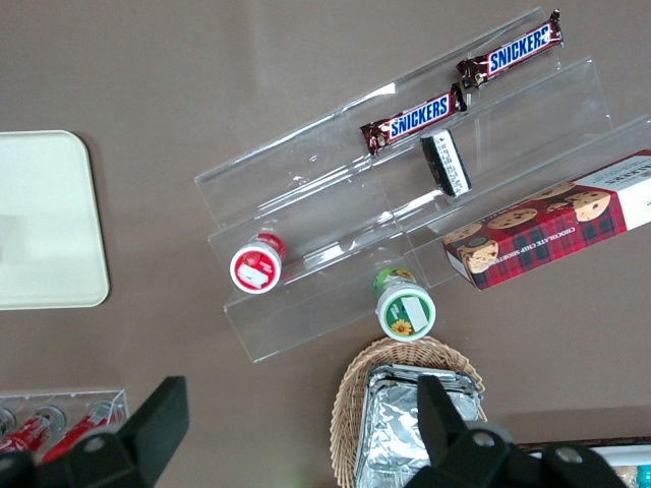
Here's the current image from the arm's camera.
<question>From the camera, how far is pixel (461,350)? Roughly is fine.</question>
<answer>Approximately 62 centimetres.</answer>
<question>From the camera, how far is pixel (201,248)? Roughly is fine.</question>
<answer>Approximately 59 centimetres.</answer>
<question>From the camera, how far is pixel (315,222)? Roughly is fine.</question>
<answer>Approximately 57 centimetres.</answer>
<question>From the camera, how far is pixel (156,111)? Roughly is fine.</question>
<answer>Approximately 55 centimetres.</answer>
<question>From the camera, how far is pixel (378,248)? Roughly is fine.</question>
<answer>Approximately 51 centimetres.</answer>
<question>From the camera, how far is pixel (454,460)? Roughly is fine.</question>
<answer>Approximately 9 centimetres.</answer>
